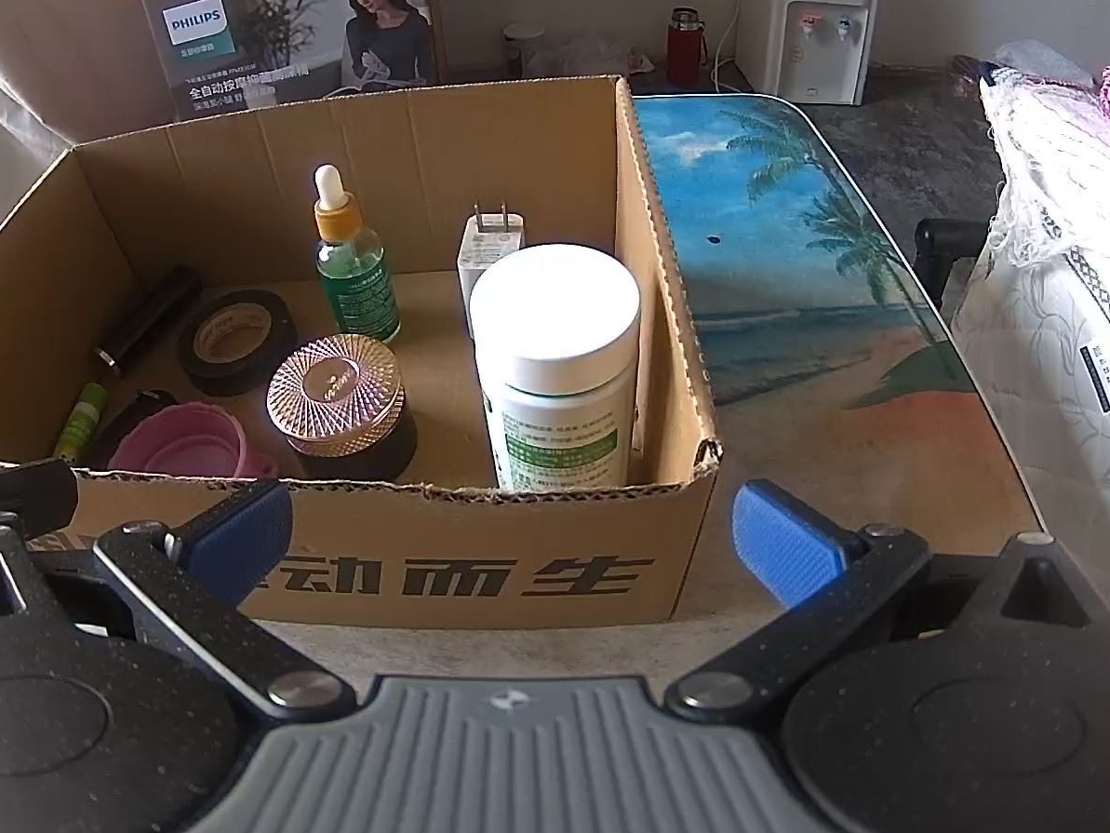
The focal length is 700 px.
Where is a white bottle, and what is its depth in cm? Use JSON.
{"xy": [555, 315], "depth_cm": 20.8}
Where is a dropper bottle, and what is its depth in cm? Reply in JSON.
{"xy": [353, 256], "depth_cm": 32.6}
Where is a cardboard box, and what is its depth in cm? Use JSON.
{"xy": [431, 550], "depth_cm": 18.9}
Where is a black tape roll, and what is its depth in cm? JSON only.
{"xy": [234, 340], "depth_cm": 36.5}
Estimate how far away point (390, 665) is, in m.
0.239
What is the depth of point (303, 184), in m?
0.363
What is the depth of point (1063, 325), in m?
0.396
